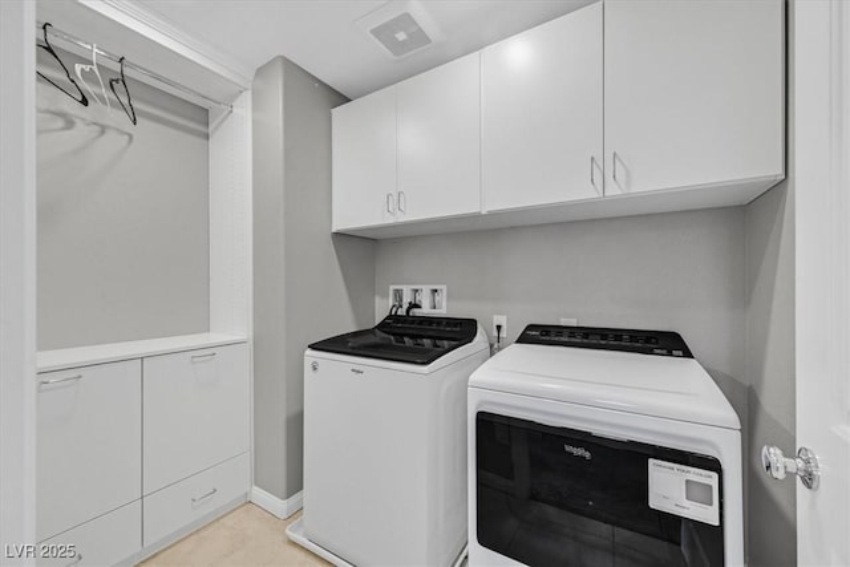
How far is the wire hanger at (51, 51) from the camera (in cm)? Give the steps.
Endpoints: (43, 23), (85, 106)
Actual span ≈ 40.2 cm
Span in pixels = √((85 − 43)² + (106 − 23)²) = 93 px
Focal length ≈ 350 px
Distance = focal length × actual span / span in pixels = 350 × 40.2 / 93 = 151.3 cm
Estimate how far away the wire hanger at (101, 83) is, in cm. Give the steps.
Endpoints: (93, 45), (108, 109)
Actual span ≈ 31.9 cm
Span in pixels = √((108 − 93)² + (109 − 45)²) = 66 px
Distance = focal length × actual span / span in pixels = 350 × 31.9 / 66 = 169.2 cm
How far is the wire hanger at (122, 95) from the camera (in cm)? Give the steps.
Endpoints: (120, 56), (133, 126)
Actual span ≈ 35.7 cm
Span in pixels = √((133 − 120)² + (126 − 56)²) = 71 px
Distance = focal length × actual span / span in pixels = 350 × 35.7 / 71 = 176.0 cm
